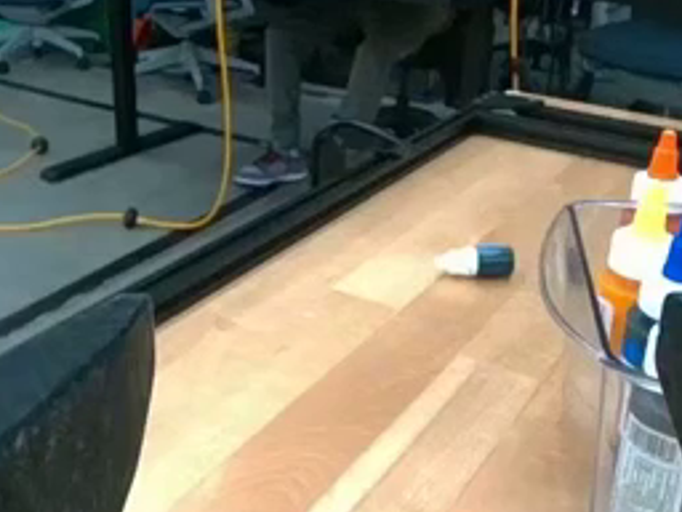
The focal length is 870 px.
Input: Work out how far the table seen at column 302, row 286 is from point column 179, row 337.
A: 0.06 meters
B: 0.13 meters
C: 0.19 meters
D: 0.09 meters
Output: D
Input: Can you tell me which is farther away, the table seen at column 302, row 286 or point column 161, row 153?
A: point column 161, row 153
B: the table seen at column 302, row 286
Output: A
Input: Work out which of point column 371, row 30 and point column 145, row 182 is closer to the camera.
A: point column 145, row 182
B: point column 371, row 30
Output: B
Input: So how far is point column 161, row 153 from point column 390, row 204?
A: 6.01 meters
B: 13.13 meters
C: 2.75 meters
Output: C
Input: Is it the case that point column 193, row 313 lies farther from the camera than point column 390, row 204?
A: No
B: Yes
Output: A
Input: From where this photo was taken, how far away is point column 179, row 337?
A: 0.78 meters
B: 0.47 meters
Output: B
